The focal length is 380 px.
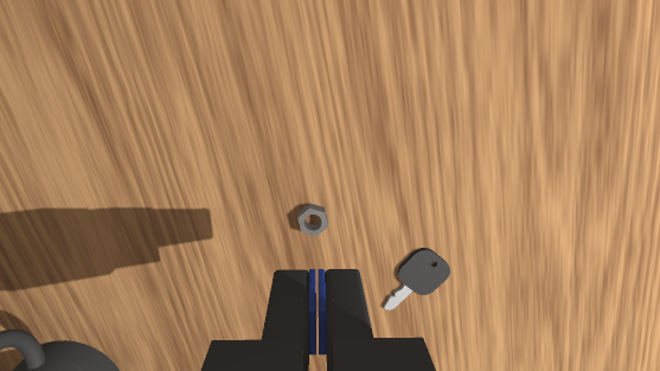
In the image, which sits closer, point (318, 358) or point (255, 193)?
point (255, 193)

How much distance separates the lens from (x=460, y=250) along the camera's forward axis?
0.779 ft

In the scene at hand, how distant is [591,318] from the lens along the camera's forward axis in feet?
0.84

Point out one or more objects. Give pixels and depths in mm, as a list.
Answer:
- key (420, 275): 238 mm
- nut (311, 228): 224 mm

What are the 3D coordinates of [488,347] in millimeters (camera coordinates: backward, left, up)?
(-262, -108, -111)

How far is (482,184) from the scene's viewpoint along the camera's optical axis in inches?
8.83

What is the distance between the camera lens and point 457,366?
0.873ft

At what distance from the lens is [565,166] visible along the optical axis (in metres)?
0.22

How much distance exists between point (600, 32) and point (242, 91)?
18.8 centimetres

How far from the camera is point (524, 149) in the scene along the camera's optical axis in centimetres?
21.9

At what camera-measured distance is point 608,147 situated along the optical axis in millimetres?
220

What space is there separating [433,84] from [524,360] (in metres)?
0.20

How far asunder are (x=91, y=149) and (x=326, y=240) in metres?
0.14

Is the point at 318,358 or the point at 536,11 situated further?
the point at 318,358

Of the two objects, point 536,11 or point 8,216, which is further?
point 8,216

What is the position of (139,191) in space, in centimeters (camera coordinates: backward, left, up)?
(-22.0, 11.2, -0.4)

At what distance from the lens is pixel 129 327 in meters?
0.25

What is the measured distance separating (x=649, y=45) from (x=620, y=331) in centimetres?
18.2
